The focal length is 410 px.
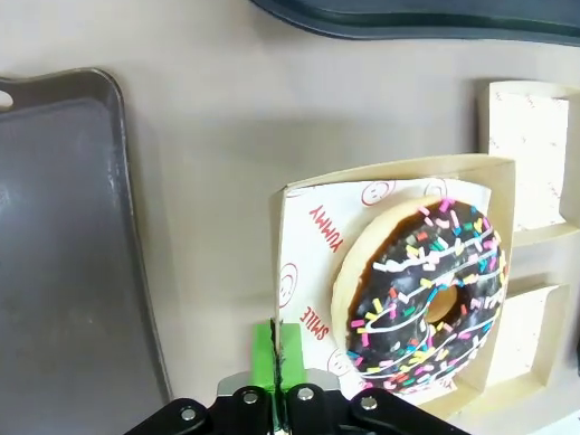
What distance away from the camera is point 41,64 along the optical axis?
0.264m

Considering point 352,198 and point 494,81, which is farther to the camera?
point 494,81

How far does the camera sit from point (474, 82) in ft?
1.048

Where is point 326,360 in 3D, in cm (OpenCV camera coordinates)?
(1.6, 6.2, 16.7)

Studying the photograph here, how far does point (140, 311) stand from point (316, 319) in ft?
0.706

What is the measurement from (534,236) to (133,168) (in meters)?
0.376

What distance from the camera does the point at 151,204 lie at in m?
0.304

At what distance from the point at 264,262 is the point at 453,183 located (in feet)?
0.636

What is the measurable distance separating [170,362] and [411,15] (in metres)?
0.364

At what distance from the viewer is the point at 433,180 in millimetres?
161

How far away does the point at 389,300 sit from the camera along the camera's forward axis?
0.483 feet

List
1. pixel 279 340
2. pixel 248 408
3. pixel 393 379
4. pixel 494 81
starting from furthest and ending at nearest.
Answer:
pixel 494 81, pixel 393 379, pixel 279 340, pixel 248 408

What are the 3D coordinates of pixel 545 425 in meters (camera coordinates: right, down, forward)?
(0.381, 0.308, 0.458)

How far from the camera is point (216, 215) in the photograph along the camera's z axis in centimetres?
31.4

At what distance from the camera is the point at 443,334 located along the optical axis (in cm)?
16.4

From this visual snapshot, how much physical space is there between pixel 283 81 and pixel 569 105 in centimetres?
30.0

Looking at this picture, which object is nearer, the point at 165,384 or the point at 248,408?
the point at 248,408

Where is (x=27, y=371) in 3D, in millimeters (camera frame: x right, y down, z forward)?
(-257, 150, 317)

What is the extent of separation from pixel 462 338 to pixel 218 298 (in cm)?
21.4

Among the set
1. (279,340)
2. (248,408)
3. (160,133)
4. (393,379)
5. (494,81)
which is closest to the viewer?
(248,408)

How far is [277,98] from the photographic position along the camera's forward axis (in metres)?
0.300

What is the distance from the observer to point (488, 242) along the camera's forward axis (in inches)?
6.32
